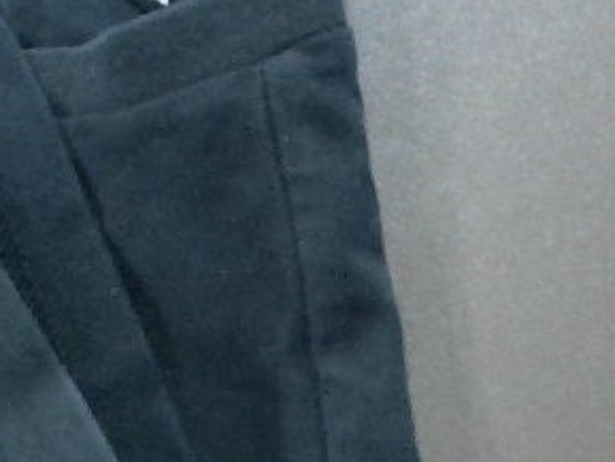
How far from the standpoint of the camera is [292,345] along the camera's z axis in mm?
167

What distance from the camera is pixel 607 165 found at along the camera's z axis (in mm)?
176

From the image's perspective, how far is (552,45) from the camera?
18.4cm

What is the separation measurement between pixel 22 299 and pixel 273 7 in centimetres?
6.8

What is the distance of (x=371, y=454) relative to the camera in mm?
159

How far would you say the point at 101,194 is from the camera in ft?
0.598

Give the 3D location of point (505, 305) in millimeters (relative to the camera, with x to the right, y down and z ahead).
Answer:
(34, 13, 171)

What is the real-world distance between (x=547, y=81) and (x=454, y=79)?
0.054 ft

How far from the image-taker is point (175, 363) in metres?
0.171

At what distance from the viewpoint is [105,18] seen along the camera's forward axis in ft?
0.641

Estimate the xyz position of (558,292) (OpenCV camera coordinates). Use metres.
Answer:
(0.043, 0.011, 0.170)

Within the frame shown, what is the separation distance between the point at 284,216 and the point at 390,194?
2.0 centimetres

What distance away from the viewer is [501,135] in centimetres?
18.0

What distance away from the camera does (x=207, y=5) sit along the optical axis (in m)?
0.179

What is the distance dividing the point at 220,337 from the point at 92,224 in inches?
1.29

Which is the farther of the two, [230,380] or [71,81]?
[71,81]

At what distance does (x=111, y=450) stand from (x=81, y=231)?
0.043 m

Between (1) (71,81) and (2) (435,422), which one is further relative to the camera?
(1) (71,81)

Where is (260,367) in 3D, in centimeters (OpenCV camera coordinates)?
(-0.8, 2.3, 16.8)

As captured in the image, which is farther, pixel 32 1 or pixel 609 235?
pixel 32 1
